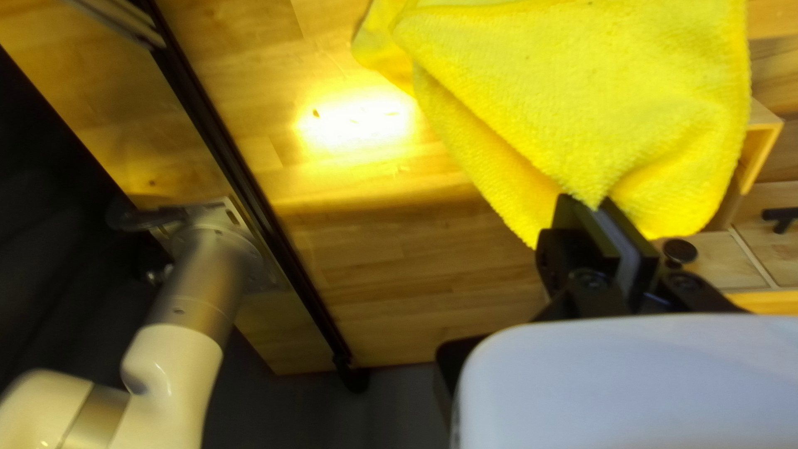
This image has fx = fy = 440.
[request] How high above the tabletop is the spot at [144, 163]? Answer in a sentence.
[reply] Its height is 0 inches.
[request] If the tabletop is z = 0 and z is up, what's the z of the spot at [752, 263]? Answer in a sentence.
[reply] Its height is 4 inches.
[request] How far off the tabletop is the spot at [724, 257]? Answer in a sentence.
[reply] Its height is 4 inches.
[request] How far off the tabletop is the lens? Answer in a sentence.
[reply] The camera is at 17 inches.
